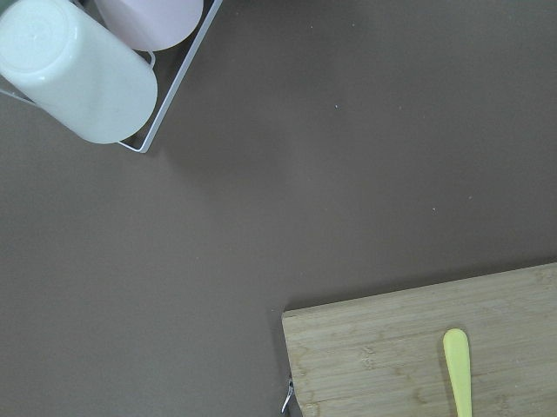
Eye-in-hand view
**Question:** Camera-to-surface at (x=340, y=382) range?
**Answer:** In this image, the depth of the surface at (x=340, y=382) is roughly 37.2 centimetres.

**Question:** How far off is the surface at (x=355, y=111) from whoever took this picture?
**Answer:** The photo places the surface at (x=355, y=111) at a depth of 38.3 centimetres.

**Question:** How far from the camera would you say the surface at (x=518, y=290) is?
**Answer:** The estimated depth of the surface at (x=518, y=290) from the camera is 36.8 centimetres.

